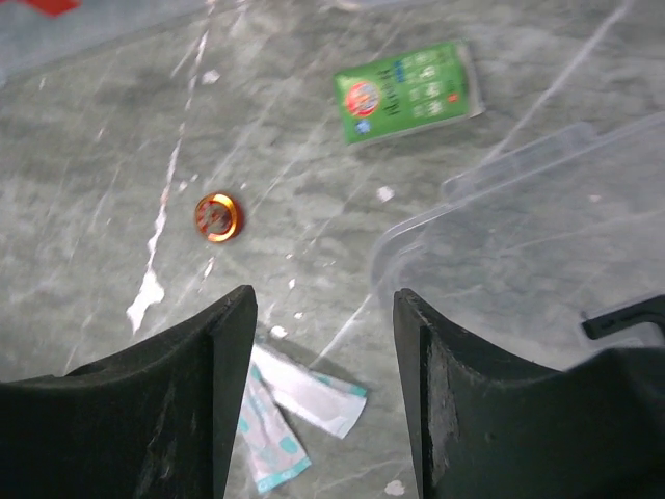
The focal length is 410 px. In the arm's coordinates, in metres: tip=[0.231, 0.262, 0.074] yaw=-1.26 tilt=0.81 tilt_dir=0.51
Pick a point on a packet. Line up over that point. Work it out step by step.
Packet: pixel (402, 94)
Spot straight below the gripper: (360, 268)
Gap right in the image ≈ 0.021 m
Gap up in the image ≈ 0.082 m
Image right, in the arm's axes = (cos(yaw), sin(yaw)) = (cos(-1.26), sin(-1.26)) = (0.306, -0.952)
Image up, in the arm's axes = (-sin(yaw), cos(yaw)) = (0.952, 0.306)
Move = gap right · image right + gap up · image up = 0.021 · (0.306, -0.952) + 0.082 · (0.952, 0.306) = (0.084, 0.005) m
New position = tip + move = (0.231, 0.262) + (0.084, 0.005) = (0.315, 0.267) m
Distance to move = √(0.084² + 0.005²) = 0.084 m
Lined up before the move (within 0.02 m)? 0.084 ≥ 0.02, so no
